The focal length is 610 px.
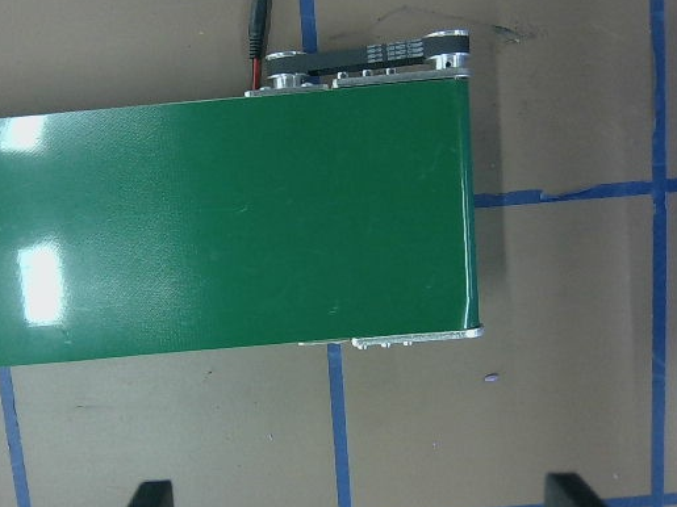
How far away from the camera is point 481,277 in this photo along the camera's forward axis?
44.3cm

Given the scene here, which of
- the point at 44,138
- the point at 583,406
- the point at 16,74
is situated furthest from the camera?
the point at 583,406

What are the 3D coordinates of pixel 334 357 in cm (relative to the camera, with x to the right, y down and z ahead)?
(-0.3, 7.7, 44.6)

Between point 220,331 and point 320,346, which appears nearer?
point 220,331

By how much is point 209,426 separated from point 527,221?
0.277 meters

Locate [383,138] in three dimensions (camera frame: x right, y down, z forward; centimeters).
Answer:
(2.6, -6.7, 35.7)

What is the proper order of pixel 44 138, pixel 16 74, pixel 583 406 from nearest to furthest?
1. pixel 44 138
2. pixel 16 74
3. pixel 583 406

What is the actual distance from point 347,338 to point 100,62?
0.253 meters

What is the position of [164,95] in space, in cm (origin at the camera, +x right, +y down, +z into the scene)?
(-12.0, -11.0, 41.7)

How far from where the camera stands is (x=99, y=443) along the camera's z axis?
0.448m

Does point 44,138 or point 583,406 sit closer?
point 44,138

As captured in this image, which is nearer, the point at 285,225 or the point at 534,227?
the point at 285,225

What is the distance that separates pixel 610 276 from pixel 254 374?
0.269 meters

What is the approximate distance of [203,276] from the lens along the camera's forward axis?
1.186 feet

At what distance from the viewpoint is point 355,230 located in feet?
1.189

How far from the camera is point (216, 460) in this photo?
454 mm

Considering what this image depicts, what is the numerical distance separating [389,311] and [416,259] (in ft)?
0.116

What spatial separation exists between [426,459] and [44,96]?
1.249ft

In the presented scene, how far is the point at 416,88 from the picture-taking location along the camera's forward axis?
1.161 feet

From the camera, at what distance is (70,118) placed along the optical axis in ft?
1.136

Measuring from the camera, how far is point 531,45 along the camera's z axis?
423 millimetres

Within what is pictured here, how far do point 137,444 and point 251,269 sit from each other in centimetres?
18.8

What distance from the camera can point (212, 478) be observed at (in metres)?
0.455
